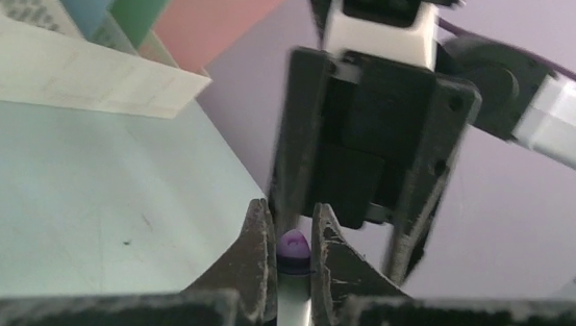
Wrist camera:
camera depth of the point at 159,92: 59.0 centimetres
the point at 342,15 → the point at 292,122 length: 6.6 centimetres
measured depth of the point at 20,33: 37.5 centimetres
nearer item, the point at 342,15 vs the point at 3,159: the point at 342,15
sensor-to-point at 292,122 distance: 22.4 centimetres
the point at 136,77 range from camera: 53.1 centimetres
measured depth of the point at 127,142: 54.8 centimetres
